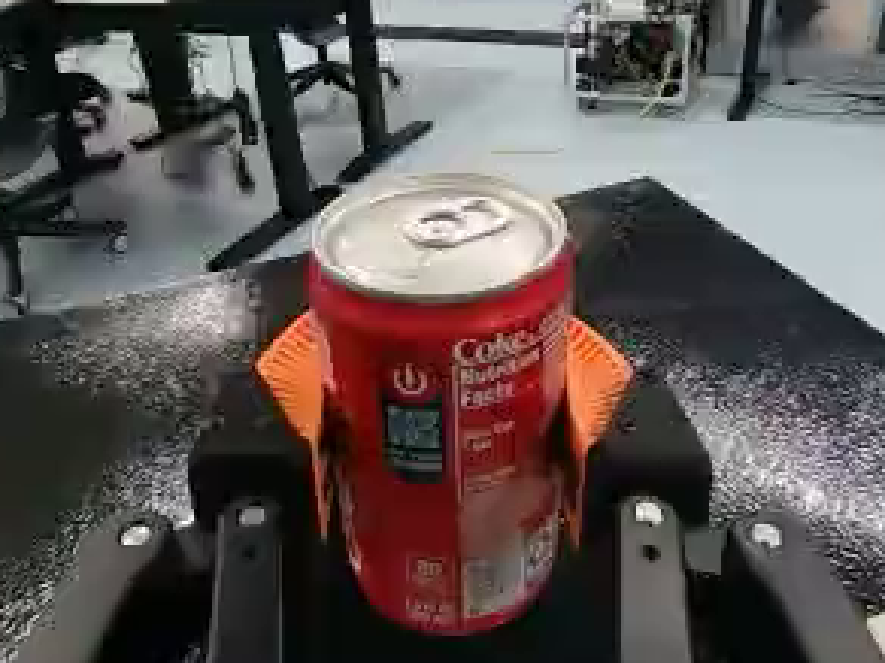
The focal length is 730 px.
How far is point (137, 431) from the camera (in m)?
0.354
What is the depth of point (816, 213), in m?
2.157
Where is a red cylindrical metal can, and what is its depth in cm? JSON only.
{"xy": [447, 482], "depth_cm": 16.0}
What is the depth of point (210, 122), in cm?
330.5
